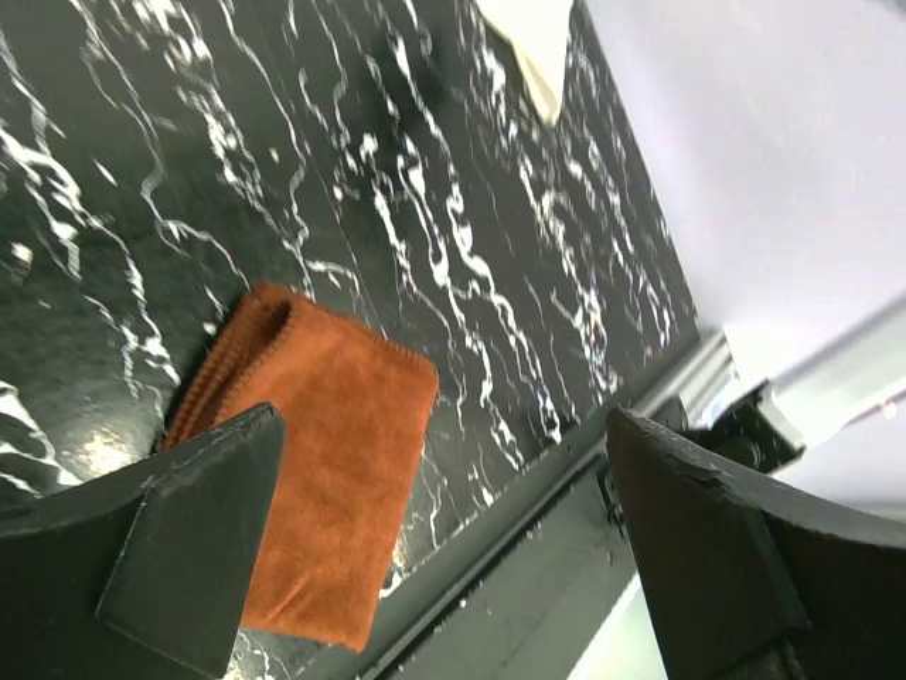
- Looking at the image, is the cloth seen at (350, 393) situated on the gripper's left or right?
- Left
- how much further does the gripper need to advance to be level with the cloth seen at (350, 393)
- 113 mm
